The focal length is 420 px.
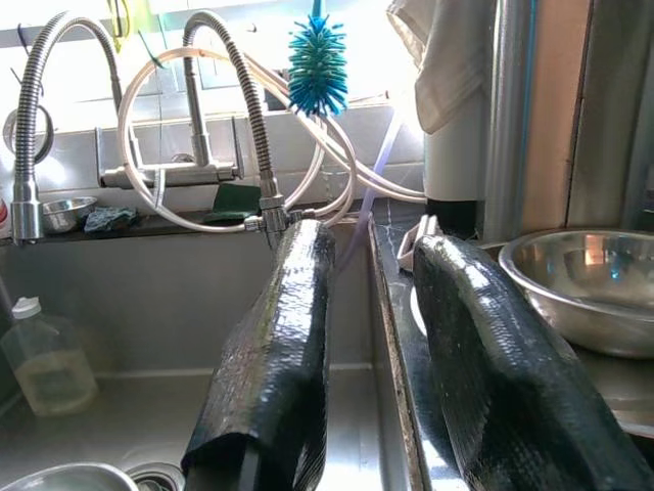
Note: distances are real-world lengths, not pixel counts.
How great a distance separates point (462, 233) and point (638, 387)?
0.754 ft

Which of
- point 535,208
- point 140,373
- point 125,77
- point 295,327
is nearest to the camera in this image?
point 295,327

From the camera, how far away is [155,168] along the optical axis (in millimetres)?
522

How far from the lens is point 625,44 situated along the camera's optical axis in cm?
26.0

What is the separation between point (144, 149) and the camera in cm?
54.9

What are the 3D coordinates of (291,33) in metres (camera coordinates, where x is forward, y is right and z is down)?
(0.375, -0.031, -0.191)

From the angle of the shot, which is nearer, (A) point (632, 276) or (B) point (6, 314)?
(A) point (632, 276)

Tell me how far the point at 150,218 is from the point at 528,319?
562 millimetres

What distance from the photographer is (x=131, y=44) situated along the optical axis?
1.667 feet

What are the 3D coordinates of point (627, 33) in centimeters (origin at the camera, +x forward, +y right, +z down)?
(25.8, 19.5, -13.3)

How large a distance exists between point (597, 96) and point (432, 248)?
265 millimetres

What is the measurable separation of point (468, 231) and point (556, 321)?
0.19 meters

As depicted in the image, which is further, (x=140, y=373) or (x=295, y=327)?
(x=140, y=373)

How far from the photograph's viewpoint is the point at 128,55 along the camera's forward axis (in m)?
0.51

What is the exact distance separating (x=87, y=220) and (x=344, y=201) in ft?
1.19

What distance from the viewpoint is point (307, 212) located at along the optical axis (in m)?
0.41

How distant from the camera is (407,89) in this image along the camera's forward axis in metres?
0.51

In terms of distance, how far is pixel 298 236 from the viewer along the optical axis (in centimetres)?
8.7

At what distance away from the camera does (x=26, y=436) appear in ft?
1.72

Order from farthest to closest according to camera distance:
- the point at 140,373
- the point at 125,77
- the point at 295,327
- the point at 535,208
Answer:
the point at 140,373, the point at 125,77, the point at 535,208, the point at 295,327

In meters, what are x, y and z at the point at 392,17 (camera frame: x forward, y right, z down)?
(0.410, 0.069, -0.225)

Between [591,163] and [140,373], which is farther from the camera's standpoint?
[140,373]

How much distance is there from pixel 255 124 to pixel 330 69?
86mm
